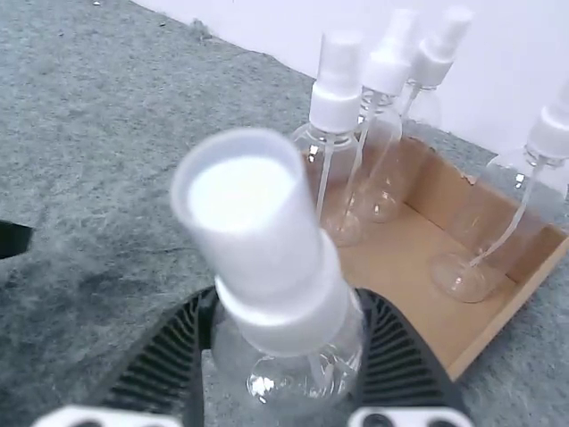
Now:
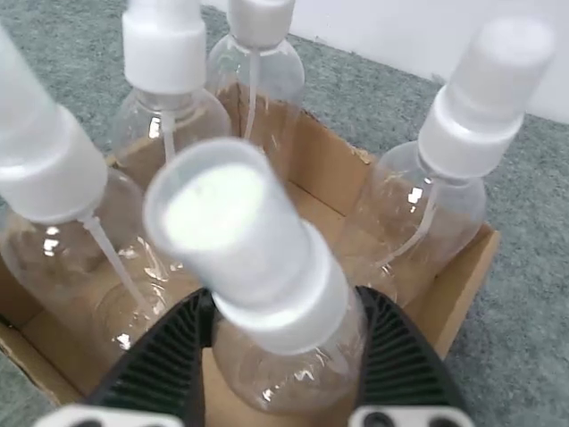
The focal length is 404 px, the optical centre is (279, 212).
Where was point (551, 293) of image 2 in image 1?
out of view
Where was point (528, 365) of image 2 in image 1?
out of view
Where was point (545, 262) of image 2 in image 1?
out of view
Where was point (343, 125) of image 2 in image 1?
hidden
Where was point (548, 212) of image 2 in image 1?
out of view
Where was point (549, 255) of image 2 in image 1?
out of view
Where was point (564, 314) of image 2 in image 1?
out of view
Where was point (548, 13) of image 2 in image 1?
out of view
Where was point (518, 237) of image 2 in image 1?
out of view
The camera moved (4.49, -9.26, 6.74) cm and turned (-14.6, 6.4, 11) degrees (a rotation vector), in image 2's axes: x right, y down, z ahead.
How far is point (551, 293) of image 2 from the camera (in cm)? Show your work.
In image 1: out of view, so can't triangulate
Estimated depth: about 24.9 cm
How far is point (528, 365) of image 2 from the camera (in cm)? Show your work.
In image 1: out of view, so can't triangulate
Estimated depth: about 22.7 cm
